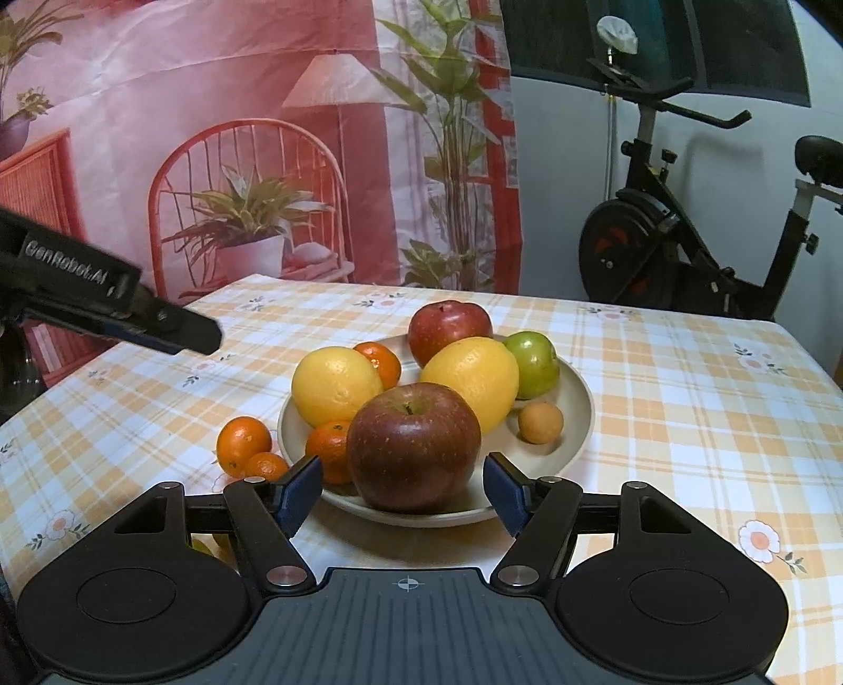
In pixel coordinates where y counts downward from the top row, which of the exercise bike at (642, 251) or the apple at (414, 441) has the larger y value?
the apple
When pixel columns are numbered from the left, which object has the smaller column index, the apple at (414, 441) or the exercise bike at (642, 251)?
the apple
If the exercise bike at (642, 251) were pushed sideways until it fit snugly against the apple at (414, 441), which way would it travel in the photo, left or right?
left
Cropping in from just one edge, from which edge, bottom or top, would the exercise bike at (642, 251) survive longer than the apple at (414, 441)?
bottom
If the image were rotated a full 360 degrees, which side would the plate at (572, 395) be on, left or right?
right
